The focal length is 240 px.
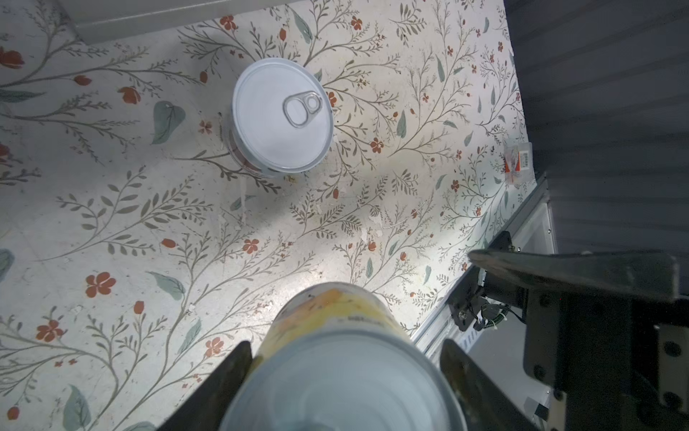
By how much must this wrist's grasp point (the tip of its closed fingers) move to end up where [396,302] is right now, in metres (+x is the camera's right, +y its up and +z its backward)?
(0.071, -0.060, -0.236)

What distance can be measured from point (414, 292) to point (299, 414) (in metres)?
0.305

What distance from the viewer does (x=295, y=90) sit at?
7.07 inches

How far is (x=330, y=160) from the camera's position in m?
0.265

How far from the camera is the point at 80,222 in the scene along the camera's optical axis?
0.166m

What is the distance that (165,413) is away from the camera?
0.199 meters

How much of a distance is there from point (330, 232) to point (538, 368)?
19.4 cm

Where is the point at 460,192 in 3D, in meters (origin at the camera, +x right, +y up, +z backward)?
(0.186, 0.035, -0.390)

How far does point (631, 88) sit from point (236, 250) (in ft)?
2.121

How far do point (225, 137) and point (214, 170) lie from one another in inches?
1.11

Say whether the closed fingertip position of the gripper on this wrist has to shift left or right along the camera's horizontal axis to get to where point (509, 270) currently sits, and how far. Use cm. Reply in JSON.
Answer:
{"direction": "right", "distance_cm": 8.7}

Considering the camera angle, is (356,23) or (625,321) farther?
(356,23)

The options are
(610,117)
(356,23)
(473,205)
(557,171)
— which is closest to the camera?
(356,23)

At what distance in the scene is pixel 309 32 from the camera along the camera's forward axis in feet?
0.797

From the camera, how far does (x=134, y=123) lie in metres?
0.178

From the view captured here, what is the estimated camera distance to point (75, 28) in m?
0.148

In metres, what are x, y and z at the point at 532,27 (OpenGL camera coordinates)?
(0.354, 0.333, -0.456)

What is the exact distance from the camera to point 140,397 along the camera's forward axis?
0.190m

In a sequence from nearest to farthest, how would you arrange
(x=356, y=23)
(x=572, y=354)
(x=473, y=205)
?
1. (x=572, y=354)
2. (x=356, y=23)
3. (x=473, y=205)

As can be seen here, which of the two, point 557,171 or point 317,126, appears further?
point 557,171

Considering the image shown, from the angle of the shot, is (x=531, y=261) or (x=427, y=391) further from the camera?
(x=531, y=261)

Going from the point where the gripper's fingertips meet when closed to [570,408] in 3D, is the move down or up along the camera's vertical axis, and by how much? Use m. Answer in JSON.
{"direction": "down", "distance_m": 0.048}

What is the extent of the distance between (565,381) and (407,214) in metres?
0.216

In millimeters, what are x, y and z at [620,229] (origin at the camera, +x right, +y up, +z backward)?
(581, -27, -509)

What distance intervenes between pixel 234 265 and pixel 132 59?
0.164 m

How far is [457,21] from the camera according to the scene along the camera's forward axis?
0.360 m

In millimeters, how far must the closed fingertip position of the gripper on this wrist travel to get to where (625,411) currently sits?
138
